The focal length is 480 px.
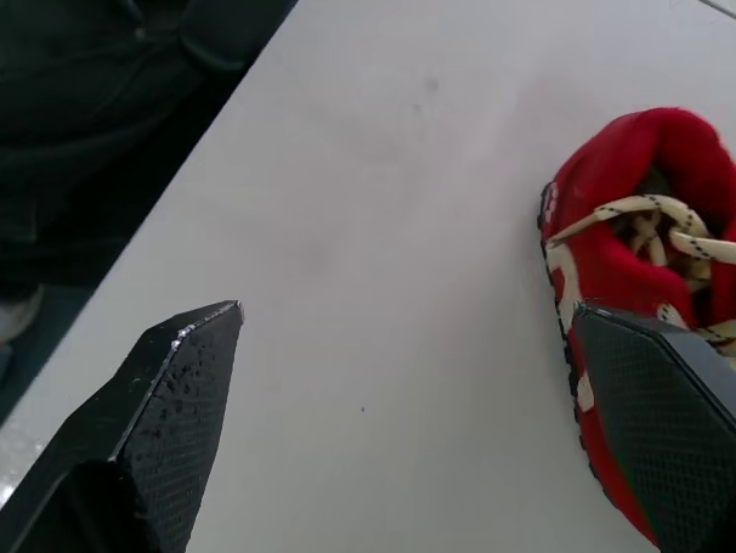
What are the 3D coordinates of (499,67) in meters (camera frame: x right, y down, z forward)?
(0.055, -0.088, 0.202)

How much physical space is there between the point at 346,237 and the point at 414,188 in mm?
35

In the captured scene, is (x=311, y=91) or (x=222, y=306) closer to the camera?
(x=222, y=306)

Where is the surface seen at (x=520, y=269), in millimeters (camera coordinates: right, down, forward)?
(61, -3, 191)

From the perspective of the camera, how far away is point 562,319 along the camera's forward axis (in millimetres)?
185

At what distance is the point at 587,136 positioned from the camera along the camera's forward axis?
0.635ft

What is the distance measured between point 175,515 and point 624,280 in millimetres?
151

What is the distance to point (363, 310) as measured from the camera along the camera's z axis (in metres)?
0.195

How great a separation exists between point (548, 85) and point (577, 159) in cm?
3.9

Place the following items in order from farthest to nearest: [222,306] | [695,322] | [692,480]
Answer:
[695,322] > [222,306] > [692,480]

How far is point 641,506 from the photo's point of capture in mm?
78

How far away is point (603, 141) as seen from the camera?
170 millimetres

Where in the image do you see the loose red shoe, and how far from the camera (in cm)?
[633, 266], 15.9 cm

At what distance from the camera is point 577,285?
178mm

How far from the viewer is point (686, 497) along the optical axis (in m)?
0.066

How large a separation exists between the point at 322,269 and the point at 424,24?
0.377ft

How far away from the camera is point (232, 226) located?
0.663ft

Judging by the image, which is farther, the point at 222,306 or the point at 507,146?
the point at 507,146
